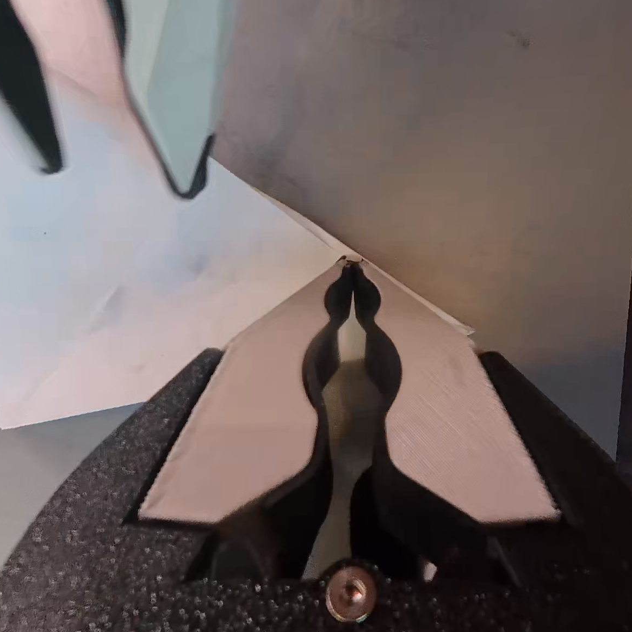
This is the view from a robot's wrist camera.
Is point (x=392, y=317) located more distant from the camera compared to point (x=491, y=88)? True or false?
false

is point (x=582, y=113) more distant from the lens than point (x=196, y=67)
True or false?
true

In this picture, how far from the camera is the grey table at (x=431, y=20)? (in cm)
16.6 centimetres

